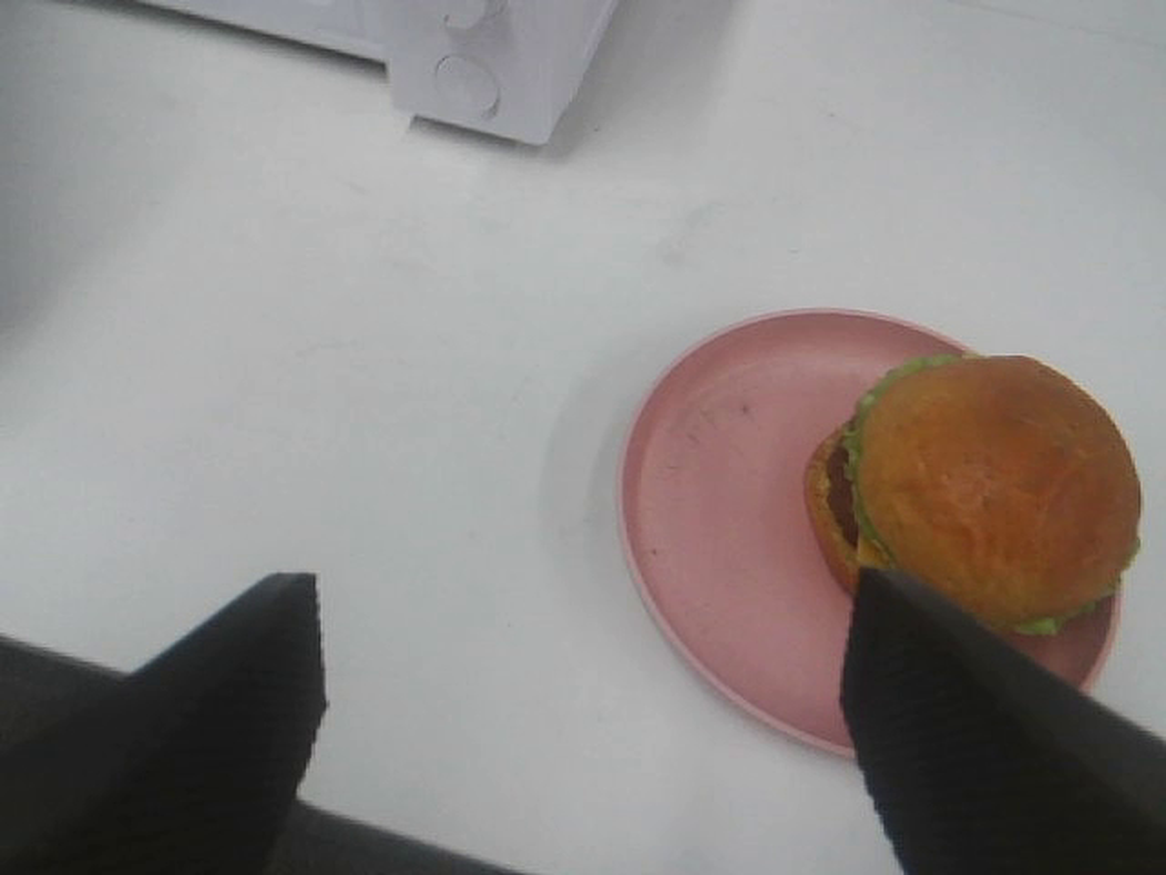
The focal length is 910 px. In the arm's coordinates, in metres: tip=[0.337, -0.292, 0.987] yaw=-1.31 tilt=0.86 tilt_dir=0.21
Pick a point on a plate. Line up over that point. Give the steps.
Plate: at (720, 502)
Going straight down, the gripper lands at: (527, 801)
Gap right in the picture ≈ 0.083 m
Gap up in the picture ≈ 0.123 m
Picture right, in the arm's axes = (cos(yaw), sin(yaw)) = (cos(-1.31), sin(-1.31)) = (0.258, -0.966)
Picture up, in the arm's axes = (-sin(yaw), cos(yaw)) = (0.966, 0.258)
Move = gap right × picture right + gap up × picture up = 0.083 × (0.258, -0.966) + 0.123 × (0.966, 0.258) = (0.140, -0.048) m
Goal = tip + move = (0.337, -0.292) + (0.140, -0.048) = (0.477, -0.340) m
Distance to move = √(0.140² + (-0.048)²) = 0.148 m
Lined up to begin with (within 0.02 m)? 0.148 ≥ 0.02, so no
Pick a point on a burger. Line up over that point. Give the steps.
Burger: at (984, 489)
Going straight down, the gripper lands at: (527, 801)
Gap right in the picture ≈ 0.153 m
Gap up in the picture ≈ 0.093 m
Picture right, in the arm's axes = (cos(yaw), sin(yaw)) = (cos(-1.31), sin(-1.31)) = (0.258, -0.966)
Picture up, in the arm's axes = (-sin(yaw), cos(yaw)) = (0.966, 0.258)
Move = gap right × picture right + gap up × picture up = 0.153 × (0.258, -0.966) + 0.093 × (0.966, 0.258) = (0.129, -0.124) m
Goal = tip + move = (0.337, -0.292) + (0.129, -0.124) = (0.466, -0.416) m
Distance to move = √(0.129² + (-0.124)²) = 0.179 m
Lined up to begin with (within 0.02 m)? 0.179 ≥ 0.02, so no
